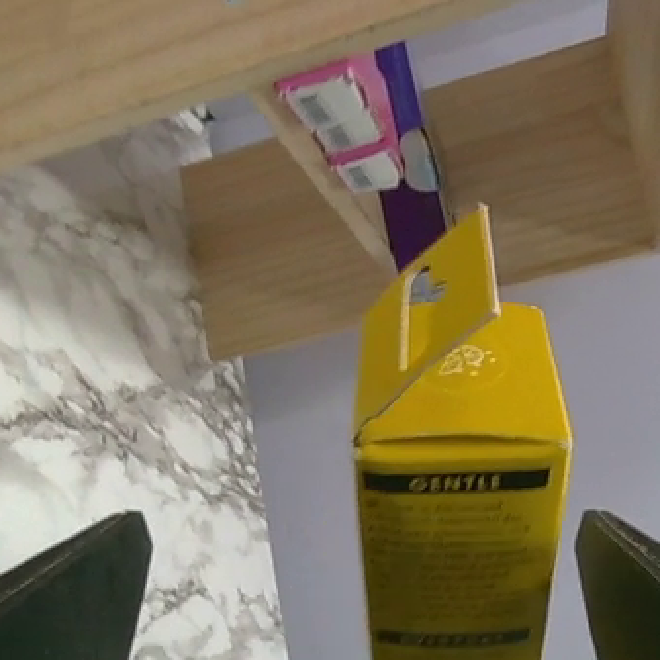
> How far away from the fingertips is the carton near column 461, row 418?
1) 2.2 cm
2) 1.1 cm
3) 4.4 cm
3)
